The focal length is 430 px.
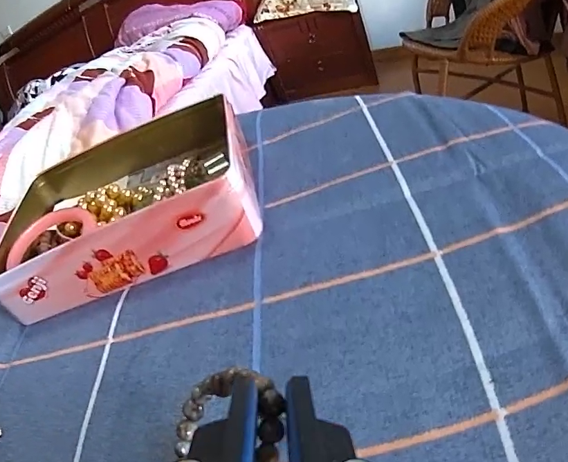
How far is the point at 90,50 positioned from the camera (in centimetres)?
224.1

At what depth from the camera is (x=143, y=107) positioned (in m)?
0.974

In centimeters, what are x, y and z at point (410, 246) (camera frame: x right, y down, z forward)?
(6.3, 0.7, 20.6)

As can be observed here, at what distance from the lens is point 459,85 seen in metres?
1.575

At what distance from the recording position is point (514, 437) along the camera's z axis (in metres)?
0.115

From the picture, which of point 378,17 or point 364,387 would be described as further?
point 378,17

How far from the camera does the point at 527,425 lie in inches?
4.56

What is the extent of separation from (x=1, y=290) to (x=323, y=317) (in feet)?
0.716

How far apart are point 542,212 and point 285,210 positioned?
153 mm

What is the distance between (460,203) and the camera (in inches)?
8.54

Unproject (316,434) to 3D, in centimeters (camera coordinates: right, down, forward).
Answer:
(0.7, 4.2, 8.2)

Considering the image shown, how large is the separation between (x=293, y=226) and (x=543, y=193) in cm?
14.6

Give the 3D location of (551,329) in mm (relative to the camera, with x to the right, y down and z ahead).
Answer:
(107, 35, 141)

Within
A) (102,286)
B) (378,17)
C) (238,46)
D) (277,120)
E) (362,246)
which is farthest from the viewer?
(378,17)

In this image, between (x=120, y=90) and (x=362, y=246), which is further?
(x=120, y=90)

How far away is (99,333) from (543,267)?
0.242 metres

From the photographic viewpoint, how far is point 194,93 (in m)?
1.278

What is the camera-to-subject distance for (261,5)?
1944 mm

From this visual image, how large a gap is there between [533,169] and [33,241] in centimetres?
35.0

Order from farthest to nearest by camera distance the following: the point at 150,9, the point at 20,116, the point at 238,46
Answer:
the point at 150,9 → the point at 238,46 → the point at 20,116

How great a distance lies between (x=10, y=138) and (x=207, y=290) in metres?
1.136

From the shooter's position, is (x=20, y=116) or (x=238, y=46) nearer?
(x=20, y=116)

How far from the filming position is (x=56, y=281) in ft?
0.808
